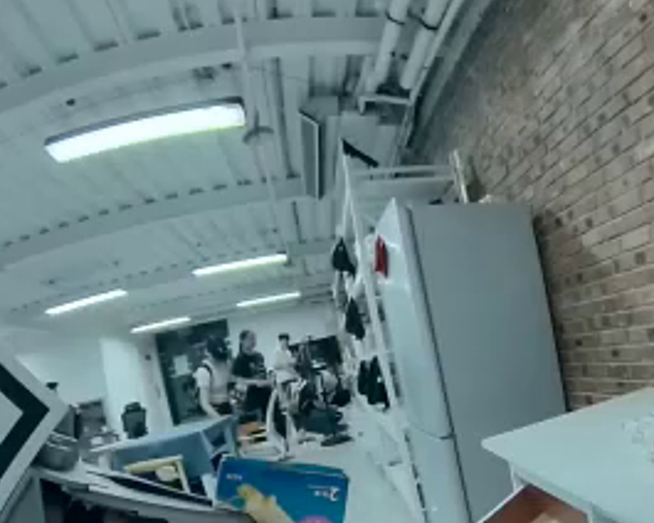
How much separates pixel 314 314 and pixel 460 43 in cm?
340.8

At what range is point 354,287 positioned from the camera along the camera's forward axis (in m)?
2.57

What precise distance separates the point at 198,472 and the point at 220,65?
8.874ft

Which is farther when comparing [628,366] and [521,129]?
[521,129]

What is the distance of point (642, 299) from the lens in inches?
36.05

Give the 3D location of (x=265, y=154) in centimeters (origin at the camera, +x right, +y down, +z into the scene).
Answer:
(-61.4, -104.3, 384.9)

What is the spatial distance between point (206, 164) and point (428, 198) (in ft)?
8.06

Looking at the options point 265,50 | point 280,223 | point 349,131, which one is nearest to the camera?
point 265,50

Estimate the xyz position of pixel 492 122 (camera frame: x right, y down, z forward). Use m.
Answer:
(0.821, -0.778, 1.864)

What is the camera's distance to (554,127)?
4.442 ft

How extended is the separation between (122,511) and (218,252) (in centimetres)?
533.4

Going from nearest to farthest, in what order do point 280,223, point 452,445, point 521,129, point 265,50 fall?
1. point 452,445
2. point 521,129
3. point 265,50
4. point 280,223

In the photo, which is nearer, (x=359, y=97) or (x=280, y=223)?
(x=359, y=97)

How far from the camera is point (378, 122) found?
9.530 ft

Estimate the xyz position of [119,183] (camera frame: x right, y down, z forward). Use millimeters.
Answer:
(-2081, -823, 3865)

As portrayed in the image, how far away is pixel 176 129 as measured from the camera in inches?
102.82

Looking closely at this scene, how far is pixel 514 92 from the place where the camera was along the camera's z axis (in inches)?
64.09

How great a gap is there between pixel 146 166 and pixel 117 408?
3.30 metres

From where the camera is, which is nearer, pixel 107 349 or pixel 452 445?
pixel 452 445

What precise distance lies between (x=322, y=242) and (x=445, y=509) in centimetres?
403.3

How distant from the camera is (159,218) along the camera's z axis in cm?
430.5

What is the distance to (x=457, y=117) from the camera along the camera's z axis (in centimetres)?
228.7

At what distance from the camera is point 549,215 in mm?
1432
